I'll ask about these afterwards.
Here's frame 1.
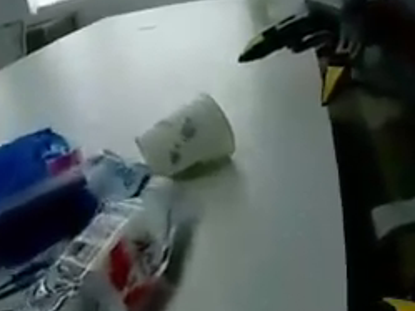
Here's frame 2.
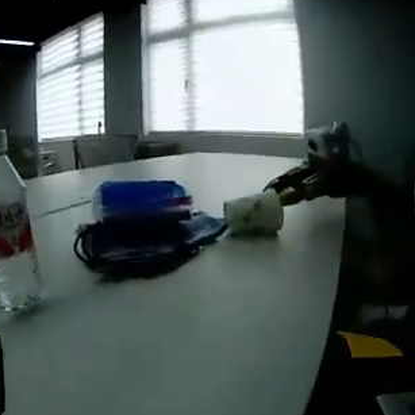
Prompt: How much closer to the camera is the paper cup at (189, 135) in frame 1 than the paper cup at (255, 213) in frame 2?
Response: 3.7 inches

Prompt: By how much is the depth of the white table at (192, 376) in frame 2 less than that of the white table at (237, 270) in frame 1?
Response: 2.6 inches

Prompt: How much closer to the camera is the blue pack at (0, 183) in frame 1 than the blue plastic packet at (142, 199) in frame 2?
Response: 5.1 inches

